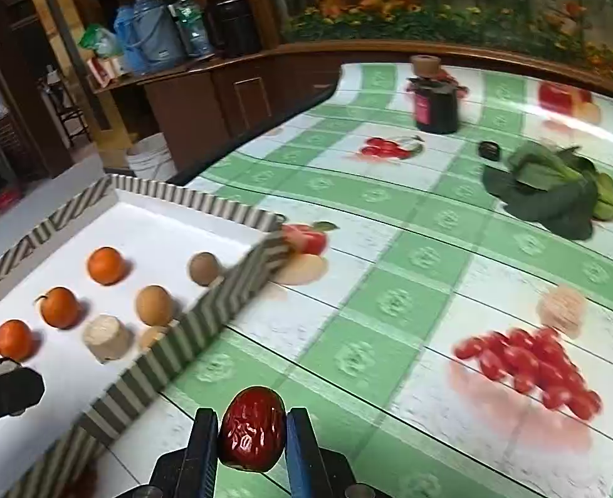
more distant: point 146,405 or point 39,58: point 39,58
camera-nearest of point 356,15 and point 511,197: point 511,197
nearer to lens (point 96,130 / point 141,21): point 141,21
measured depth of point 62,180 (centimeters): 298
